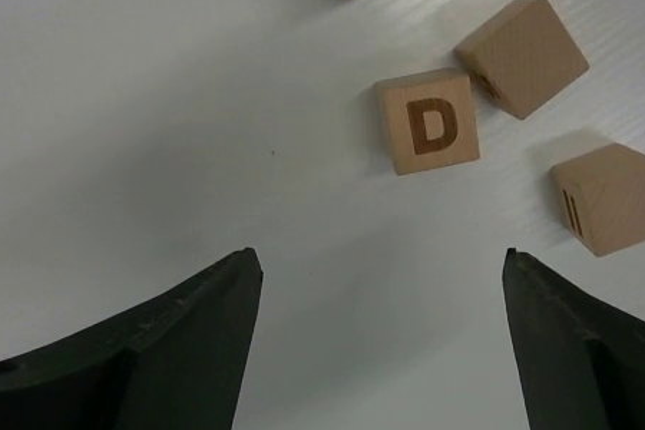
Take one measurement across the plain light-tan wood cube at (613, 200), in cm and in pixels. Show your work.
Actual size: about 3.9 cm
Edge pixels: (596, 151), (630, 245)
Apparent size = sqrt((630 - 596)^2 + (245 - 151)^2) = 100 px
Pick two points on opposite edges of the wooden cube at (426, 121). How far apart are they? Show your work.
Actual size: about 2.9 cm
Edge pixels: (388, 129), (473, 112)
Apparent size = sqrt((473 - 388)^2 + (129 - 112)^2) = 87 px
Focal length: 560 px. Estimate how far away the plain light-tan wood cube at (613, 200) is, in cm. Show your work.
Depth = focal length * actual size / apparent size = 560 * 3.9 / 100 = 21.8 cm
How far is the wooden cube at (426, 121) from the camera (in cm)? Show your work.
Depth = focal length * actual size / apparent size = 560 * 2.9 / 87 = 18.7 cm
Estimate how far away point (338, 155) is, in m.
0.216
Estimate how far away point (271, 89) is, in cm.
20.6
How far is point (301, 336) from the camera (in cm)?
23.6
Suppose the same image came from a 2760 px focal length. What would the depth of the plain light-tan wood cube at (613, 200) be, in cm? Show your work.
Depth = focal length * actual size / apparent size = 2760 * 3.9 / 100 = 107.6 cm
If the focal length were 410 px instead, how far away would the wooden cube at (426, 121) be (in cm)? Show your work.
Depth = focal length * actual size / apparent size = 410 * 2.9 / 87 = 13.7 cm
